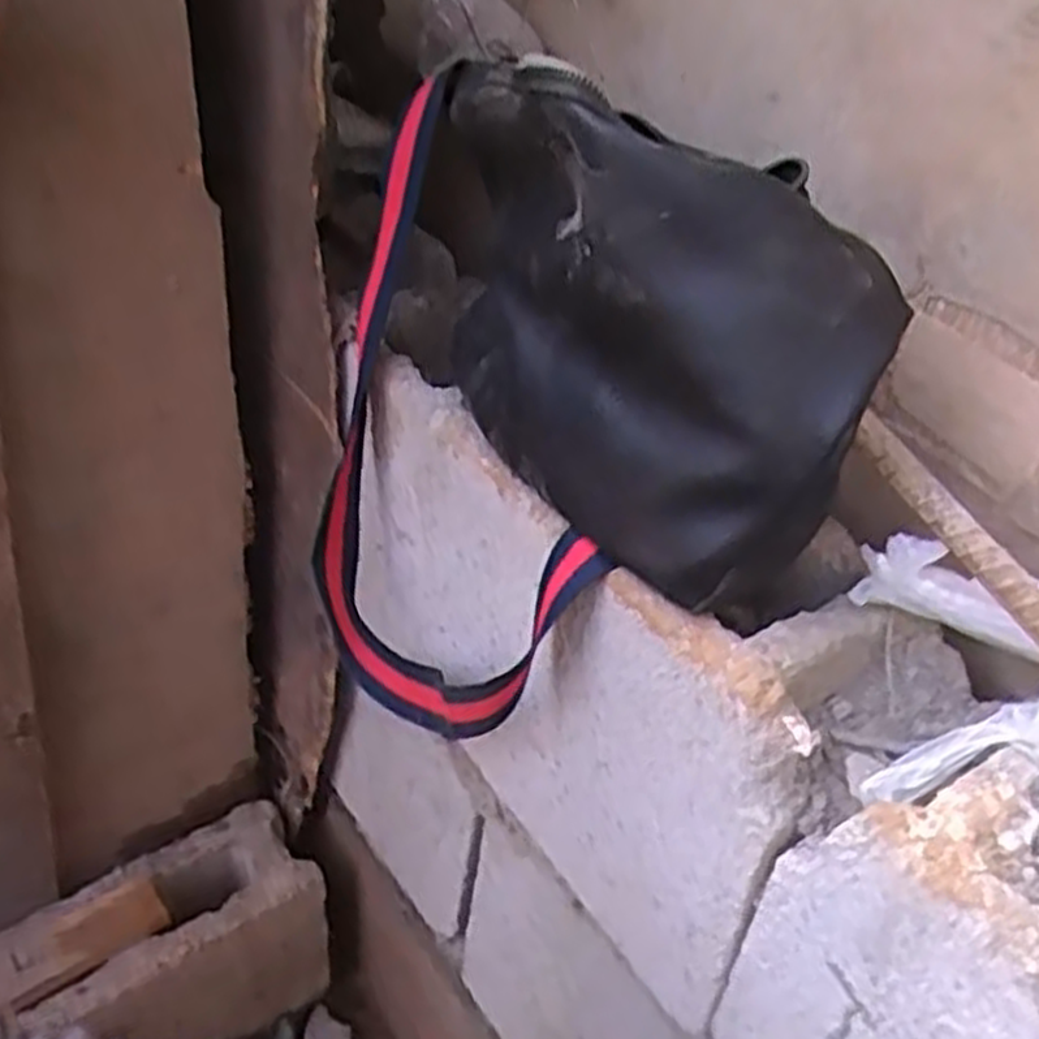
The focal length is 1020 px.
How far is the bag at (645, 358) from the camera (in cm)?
45.6
